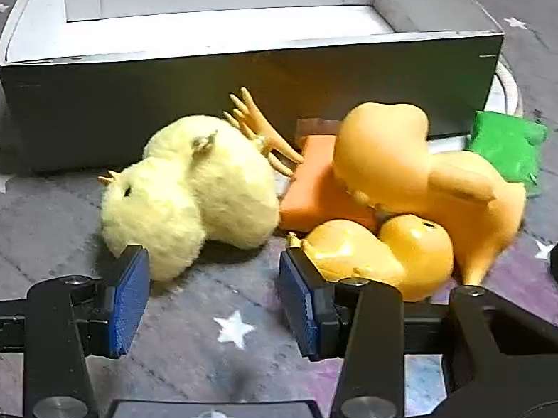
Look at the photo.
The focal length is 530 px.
1. Please work out how wide the yellow plush chick at (149, 207) is.
1) 20mm
2) 42mm
2
2. How far is it from the yellow plush chick at (149, 207) over to the small orange rubber chicken at (410, 254)?
1) 229mm
2) 1057mm
3) 492mm
4) 106mm
4
3. How far is the small orange rubber chicken at (410, 254) from me, looking through this camera?
1) 126mm
2) 478mm
3) 306mm
4) 196mm
4
4. In this picture, how far from the camera is the yellow plush chick at (149, 207)?
1) 1551mm
2) 797mm
3) 409mm
4) 210mm
4
